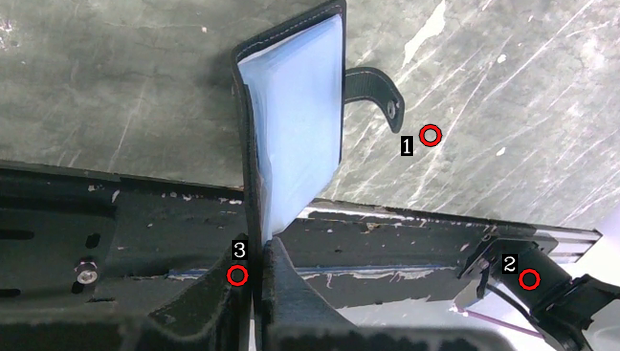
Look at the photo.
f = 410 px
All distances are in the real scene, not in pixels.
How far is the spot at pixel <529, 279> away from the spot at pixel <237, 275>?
505 mm
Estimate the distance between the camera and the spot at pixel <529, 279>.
507 mm
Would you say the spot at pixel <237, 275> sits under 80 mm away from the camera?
no
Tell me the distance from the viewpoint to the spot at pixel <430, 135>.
310 mm
